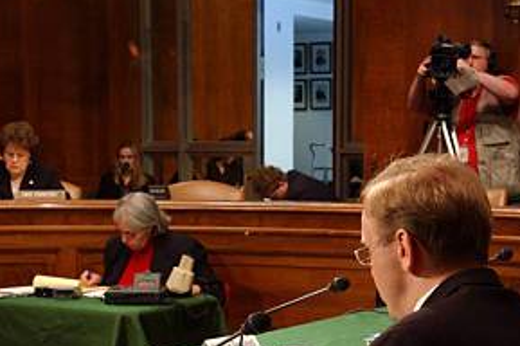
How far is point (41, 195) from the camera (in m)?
5.965
